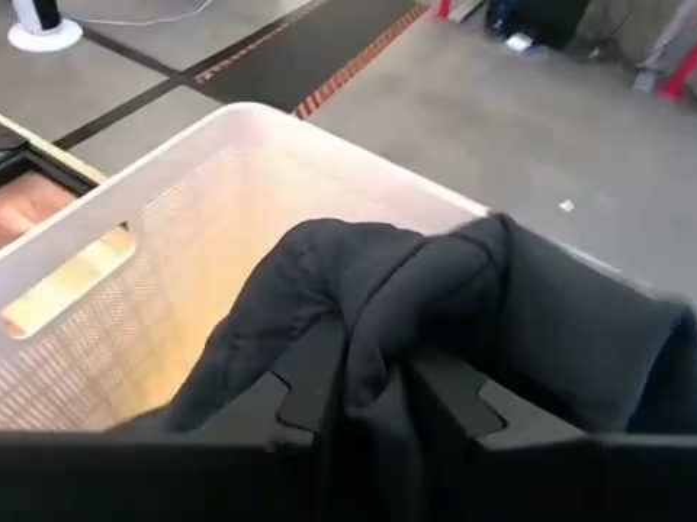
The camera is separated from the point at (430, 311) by 0.09 meters.
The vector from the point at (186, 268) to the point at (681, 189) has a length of 2.20 meters.
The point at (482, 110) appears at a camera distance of 2.09 meters.
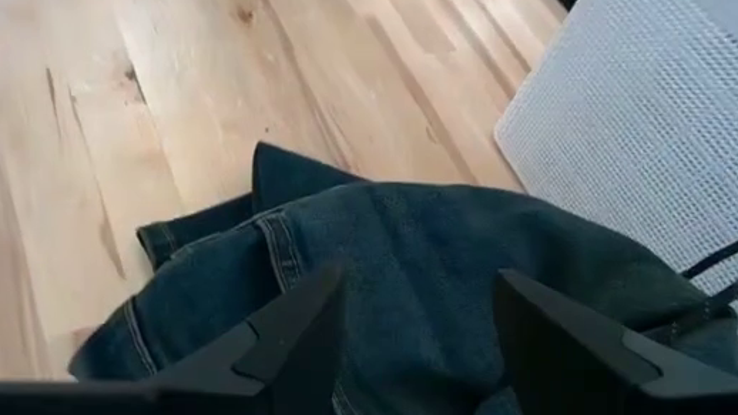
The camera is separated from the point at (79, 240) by 0.28 meters.
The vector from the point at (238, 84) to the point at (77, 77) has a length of 0.11 meters.
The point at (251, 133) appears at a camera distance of 0.35 meters.
